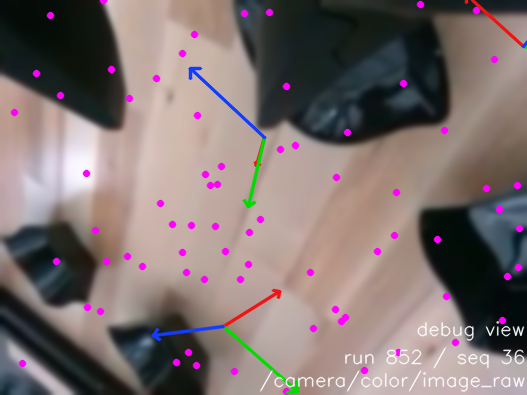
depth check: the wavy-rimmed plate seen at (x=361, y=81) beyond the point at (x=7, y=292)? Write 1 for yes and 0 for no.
0
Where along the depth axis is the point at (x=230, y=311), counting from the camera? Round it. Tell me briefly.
Around 39 cm.
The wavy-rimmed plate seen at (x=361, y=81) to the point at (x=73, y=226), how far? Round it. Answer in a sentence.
That's roughly 33 cm.
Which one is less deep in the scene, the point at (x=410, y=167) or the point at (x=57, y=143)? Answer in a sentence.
The point at (x=410, y=167) is closest.
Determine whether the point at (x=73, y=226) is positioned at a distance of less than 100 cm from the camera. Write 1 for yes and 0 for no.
1
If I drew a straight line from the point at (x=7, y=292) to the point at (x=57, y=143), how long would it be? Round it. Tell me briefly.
Straight line: 30 cm.
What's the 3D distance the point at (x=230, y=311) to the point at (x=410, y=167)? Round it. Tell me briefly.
Roughly 20 cm in a straight line.
